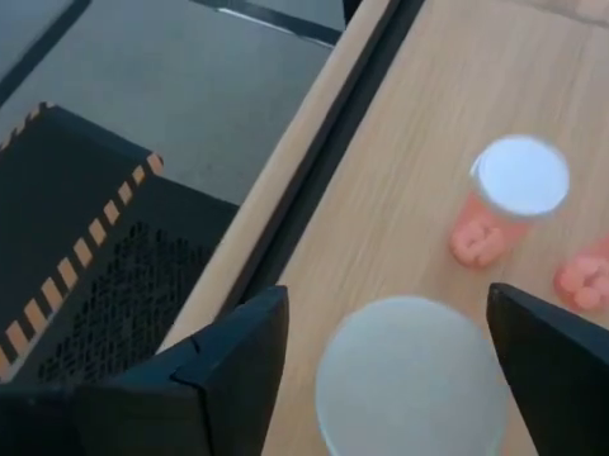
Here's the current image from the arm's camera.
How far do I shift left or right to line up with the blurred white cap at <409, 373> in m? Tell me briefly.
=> From here, 0.004 meters right.
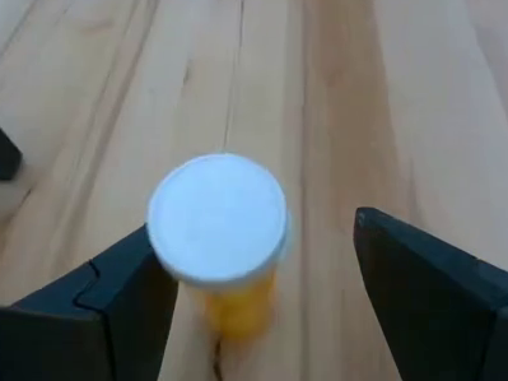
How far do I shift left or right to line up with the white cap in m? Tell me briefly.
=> From here, 0.012 meters left.
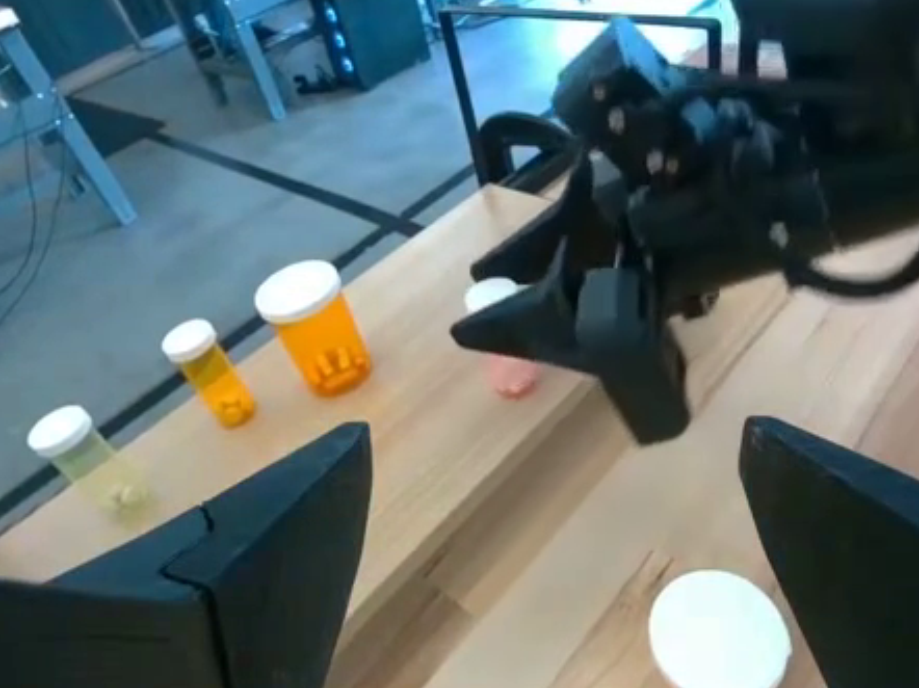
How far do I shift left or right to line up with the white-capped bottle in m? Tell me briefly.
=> From here, 0.064 meters right.
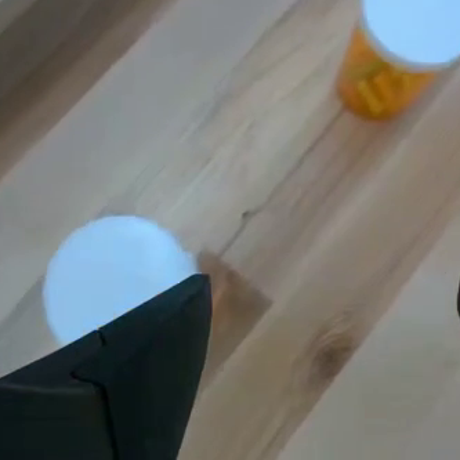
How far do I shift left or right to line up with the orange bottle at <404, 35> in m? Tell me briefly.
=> From here, 0.029 meters right.
